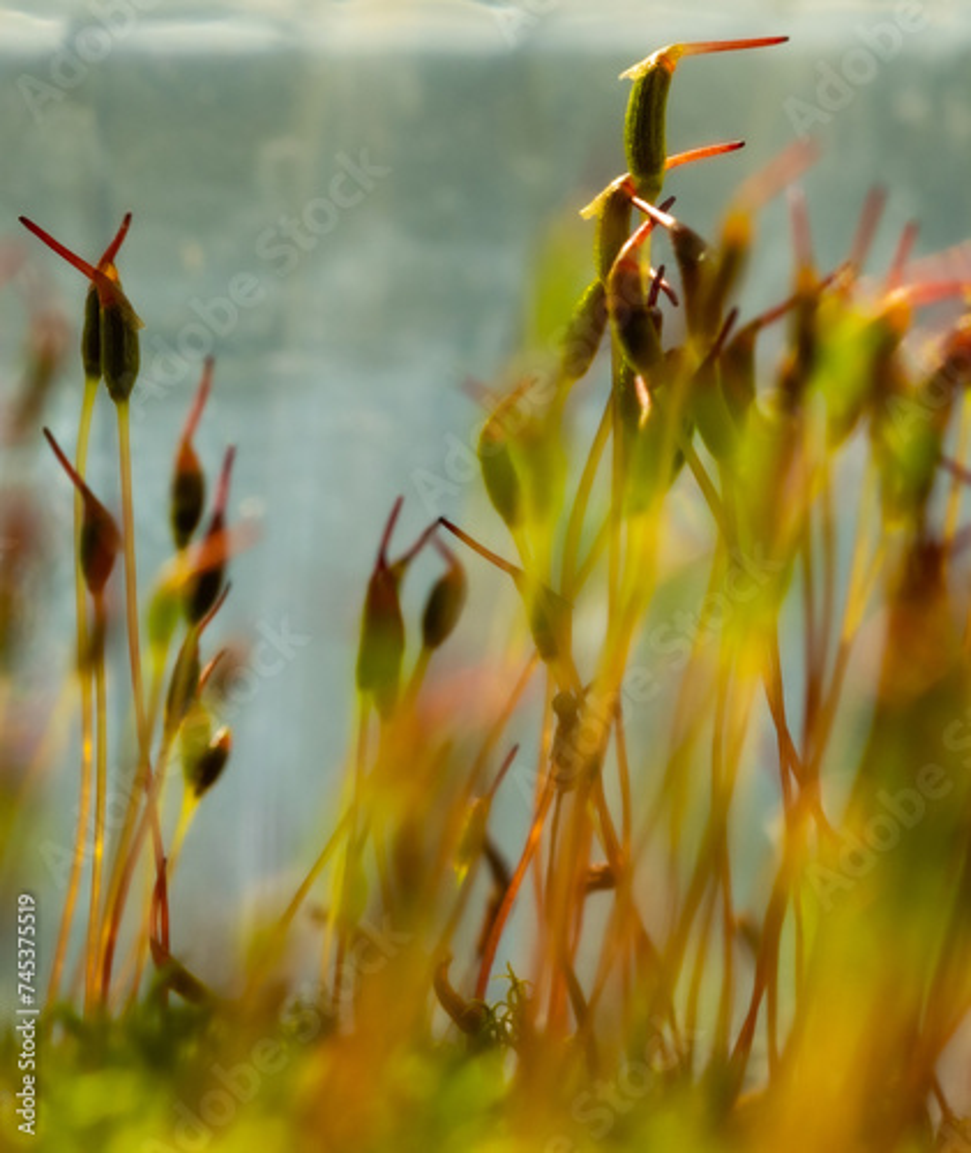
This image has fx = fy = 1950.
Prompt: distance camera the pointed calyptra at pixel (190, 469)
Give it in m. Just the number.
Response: 0.041

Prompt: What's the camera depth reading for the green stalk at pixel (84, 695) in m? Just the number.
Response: 0.042

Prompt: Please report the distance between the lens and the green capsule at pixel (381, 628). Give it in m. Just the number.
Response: 0.039

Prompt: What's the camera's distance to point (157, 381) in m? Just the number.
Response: 0.049

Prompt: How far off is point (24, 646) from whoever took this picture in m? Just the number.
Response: 0.045

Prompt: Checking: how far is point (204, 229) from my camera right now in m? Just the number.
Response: 0.049

